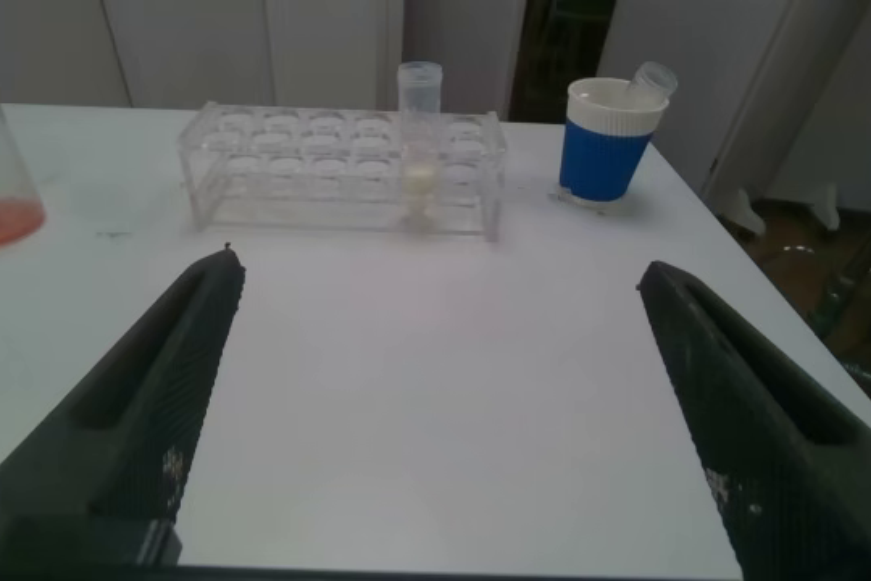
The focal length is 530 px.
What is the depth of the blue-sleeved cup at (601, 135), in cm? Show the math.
Physical size ≈ 10.5 cm
Endpoints: (574, 199), (625, 80)
Apparent size = √((625 − 574)² + (199 − 80)²) = 129 px
Depth = focal length × physical size / apparent size = 530 × 10.5 / 129 = 43.1 cm
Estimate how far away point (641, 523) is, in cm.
24.0
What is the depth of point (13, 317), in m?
0.333
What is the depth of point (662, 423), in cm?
28.4
